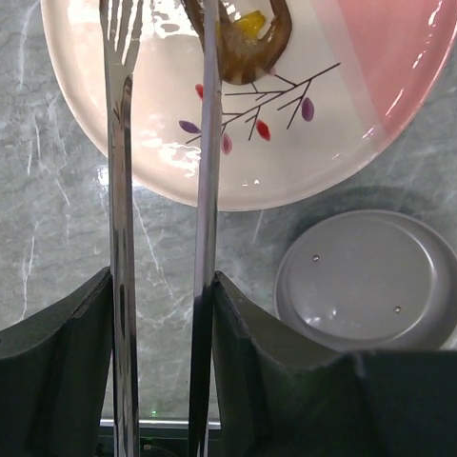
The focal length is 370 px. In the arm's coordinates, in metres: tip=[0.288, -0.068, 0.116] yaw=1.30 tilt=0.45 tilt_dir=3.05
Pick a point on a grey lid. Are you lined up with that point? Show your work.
Grey lid: at (368, 280)
Where the gripper would land: (184, 195)
Error right in the image ≈ 0.126 m
Error up in the image ≈ -0.057 m
Image right, in the arm's axes = (cos(yaw), sin(yaw)) = (cos(1.30), sin(1.30)) = (0.267, 0.964)
Image up, in the arm's axes = (-sin(yaw), cos(yaw)) = (-0.964, 0.267)
Move = error right × image right + error up × image up = 0.126 × (0.267, 0.964) + (-0.057) × (-0.964, 0.267) = (0.089, 0.106) m
Target = tip + move = (0.288, -0.068) + (0.089, 0.106) = (0.377, 0.038) m
Length of the move = √(0.089² + 0.106²) = 0.138 m
Lined up (within 0.02 m)? 0.138 ≥ 0.02, so no
